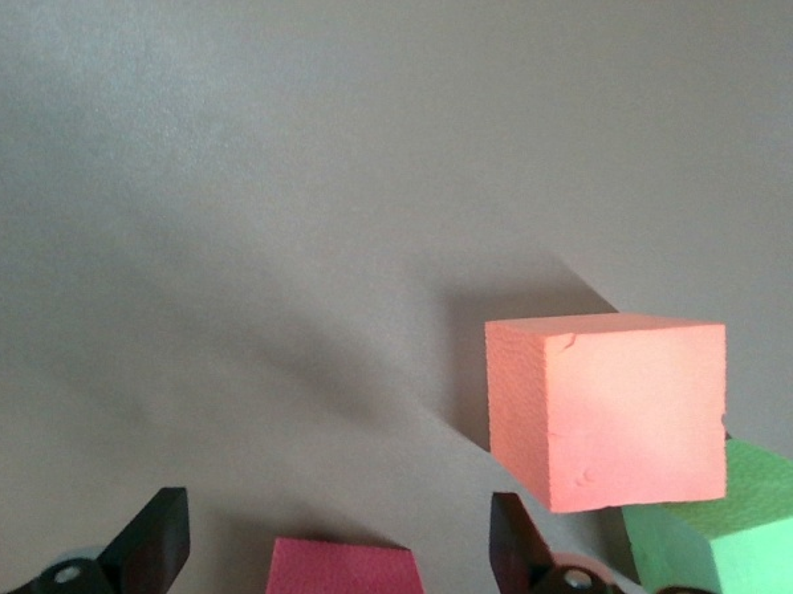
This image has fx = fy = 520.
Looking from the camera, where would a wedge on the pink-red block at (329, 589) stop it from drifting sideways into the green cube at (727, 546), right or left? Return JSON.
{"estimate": "right"}
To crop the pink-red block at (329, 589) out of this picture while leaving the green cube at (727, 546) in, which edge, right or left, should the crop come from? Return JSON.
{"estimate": "left"}
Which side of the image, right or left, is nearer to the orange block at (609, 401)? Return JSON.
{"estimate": "right"}
